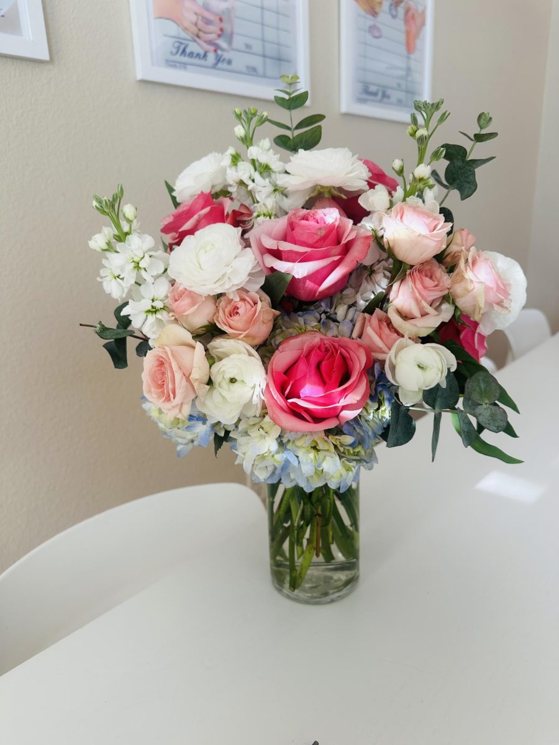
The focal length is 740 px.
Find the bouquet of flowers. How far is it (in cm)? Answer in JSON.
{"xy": [313, 317], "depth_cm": 62.0}
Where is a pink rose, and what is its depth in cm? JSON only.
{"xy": [310, 249], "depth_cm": 57.3}
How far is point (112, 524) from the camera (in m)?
0.91
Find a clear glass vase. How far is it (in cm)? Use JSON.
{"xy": [313, 541], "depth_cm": 71.1}
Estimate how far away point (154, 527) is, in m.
0.94
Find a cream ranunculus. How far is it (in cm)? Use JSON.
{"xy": [215, 261], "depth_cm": 56.4}
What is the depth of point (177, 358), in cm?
57.9
